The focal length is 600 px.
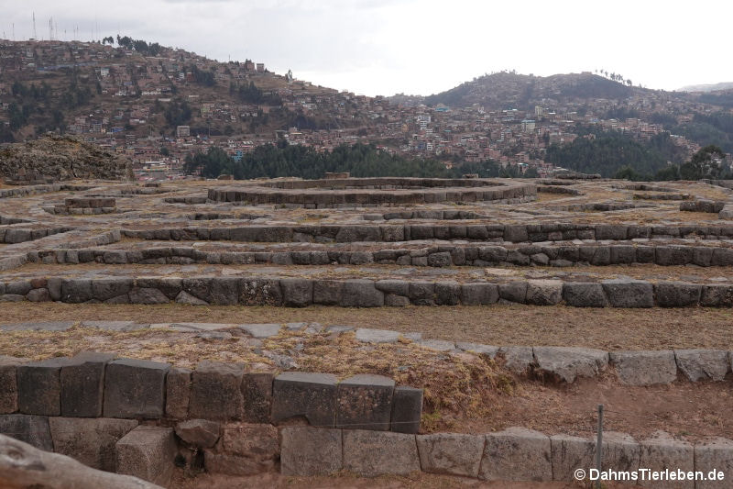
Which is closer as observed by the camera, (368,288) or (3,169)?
(368,288)

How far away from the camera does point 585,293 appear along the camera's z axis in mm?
8242

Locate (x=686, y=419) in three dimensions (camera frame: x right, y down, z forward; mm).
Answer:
(2844, 1554, 5371)

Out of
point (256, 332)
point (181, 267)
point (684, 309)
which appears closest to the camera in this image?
point (256, 332)

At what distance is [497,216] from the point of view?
14.5m

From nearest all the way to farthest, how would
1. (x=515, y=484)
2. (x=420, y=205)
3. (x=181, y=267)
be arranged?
(x=515, y=484) → (x=181, y=267) → (x=420, y=205)

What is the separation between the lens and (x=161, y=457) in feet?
16.6

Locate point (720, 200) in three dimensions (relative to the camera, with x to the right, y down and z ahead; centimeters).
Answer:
(1044, -130, 1783)

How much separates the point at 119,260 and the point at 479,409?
7.41 meters

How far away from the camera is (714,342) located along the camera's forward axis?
6668mm

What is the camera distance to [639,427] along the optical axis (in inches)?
205

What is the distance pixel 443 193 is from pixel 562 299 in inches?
401

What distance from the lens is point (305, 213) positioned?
15656 millimetres

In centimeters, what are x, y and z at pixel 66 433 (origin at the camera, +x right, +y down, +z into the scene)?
(-270, 170, 544)

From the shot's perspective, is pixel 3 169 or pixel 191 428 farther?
pixel 3 169

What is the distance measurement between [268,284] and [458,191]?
1101 cm

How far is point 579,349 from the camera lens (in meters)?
6.27

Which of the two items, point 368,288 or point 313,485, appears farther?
point 368,288

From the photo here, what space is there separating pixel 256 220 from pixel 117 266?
14.3 feet

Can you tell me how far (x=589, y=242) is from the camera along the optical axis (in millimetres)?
10828

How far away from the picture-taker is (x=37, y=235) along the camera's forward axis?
1320cm

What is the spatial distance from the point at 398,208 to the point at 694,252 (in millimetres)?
7954

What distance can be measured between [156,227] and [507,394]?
984cm
